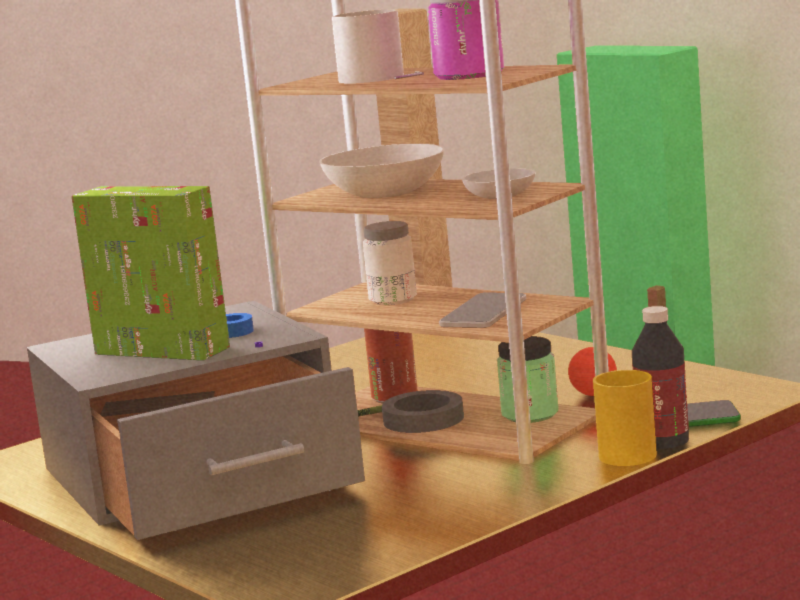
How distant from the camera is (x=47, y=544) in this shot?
12.621ft

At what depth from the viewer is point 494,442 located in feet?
6.85

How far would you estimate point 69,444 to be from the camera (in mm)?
2019

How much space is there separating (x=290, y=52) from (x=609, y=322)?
1318mm

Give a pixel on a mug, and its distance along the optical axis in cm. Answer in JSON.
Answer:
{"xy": [624, 417], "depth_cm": 196.3}

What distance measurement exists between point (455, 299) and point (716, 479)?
1.80 m

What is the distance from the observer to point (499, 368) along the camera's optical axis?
215.0cm

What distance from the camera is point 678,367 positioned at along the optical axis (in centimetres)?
200.6

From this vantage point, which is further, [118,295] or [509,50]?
[509,50]

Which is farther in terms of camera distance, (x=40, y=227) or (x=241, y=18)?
(x=40, y=227)

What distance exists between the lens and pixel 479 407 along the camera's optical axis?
223.3 cm

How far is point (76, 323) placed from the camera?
5365mm

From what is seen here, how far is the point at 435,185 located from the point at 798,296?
2315 mm

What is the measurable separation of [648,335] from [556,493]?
237 mm

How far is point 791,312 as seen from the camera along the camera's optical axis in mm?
4302

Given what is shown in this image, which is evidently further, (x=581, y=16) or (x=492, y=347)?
(x=492, y=347)

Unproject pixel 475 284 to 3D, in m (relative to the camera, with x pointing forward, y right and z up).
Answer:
(4.688, 0.215, 0.044)

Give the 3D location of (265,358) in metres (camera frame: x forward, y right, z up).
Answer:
(2.014, -0.164, -0.071)
